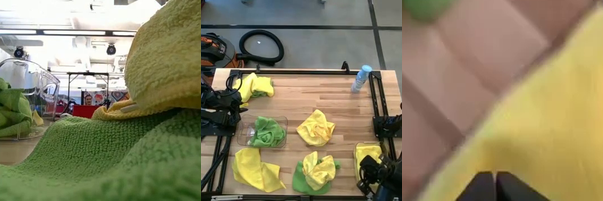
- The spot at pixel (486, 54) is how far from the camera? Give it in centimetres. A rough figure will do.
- 26 centimeters from the camera.
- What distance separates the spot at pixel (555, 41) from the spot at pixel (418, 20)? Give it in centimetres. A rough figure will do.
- Roughly 10 centimeters in a straight line.
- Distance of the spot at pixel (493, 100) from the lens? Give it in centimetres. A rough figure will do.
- 27 centimeters or so.
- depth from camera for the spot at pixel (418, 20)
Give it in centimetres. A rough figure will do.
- About 26 centimeters from the camera.
